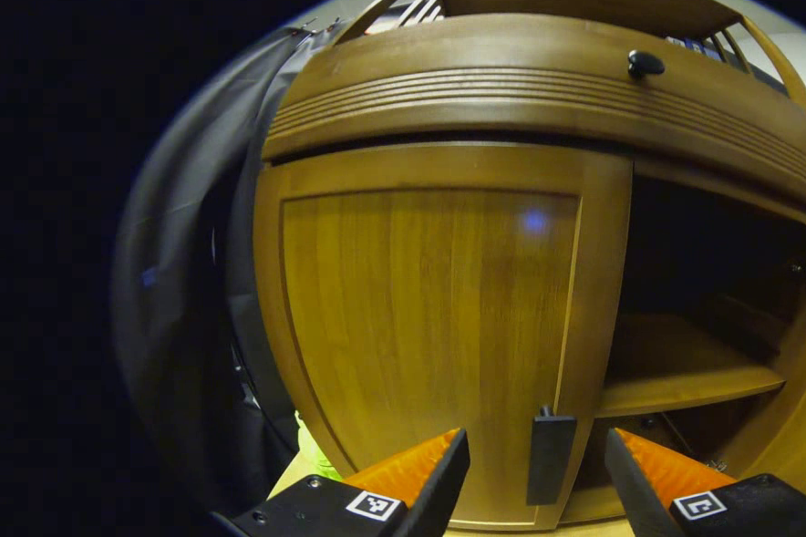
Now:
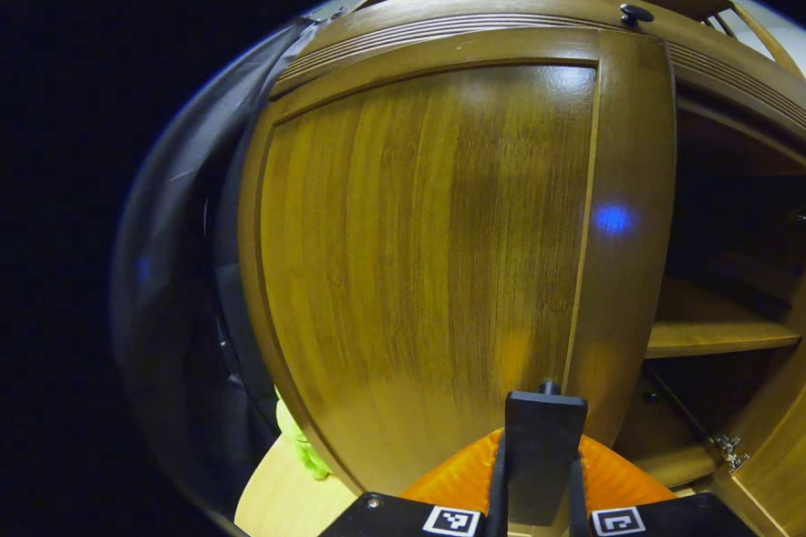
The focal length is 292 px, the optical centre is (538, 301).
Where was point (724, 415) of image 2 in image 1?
[713, 445]
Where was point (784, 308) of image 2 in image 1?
[772, 354]
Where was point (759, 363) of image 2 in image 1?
[743, 405]
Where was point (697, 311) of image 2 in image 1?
[688, 358]
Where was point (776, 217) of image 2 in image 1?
[773, 263]
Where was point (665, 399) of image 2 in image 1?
[660, 426]
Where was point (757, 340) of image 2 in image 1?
[738, 391]
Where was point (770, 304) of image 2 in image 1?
[760, 349]
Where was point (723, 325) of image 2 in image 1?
[709, 375]
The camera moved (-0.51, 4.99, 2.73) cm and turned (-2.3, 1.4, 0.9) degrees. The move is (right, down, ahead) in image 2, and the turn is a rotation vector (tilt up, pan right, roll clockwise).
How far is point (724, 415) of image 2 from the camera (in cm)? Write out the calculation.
In image 1: (713, 445)
Lens distortion: too large to triangulate
Depth ≈ 36.3 cm
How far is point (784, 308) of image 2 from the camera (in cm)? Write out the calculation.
In image 1: (772, 354)
Lens distortion: too large to triangulate
Depth ≈ 26.6 cm
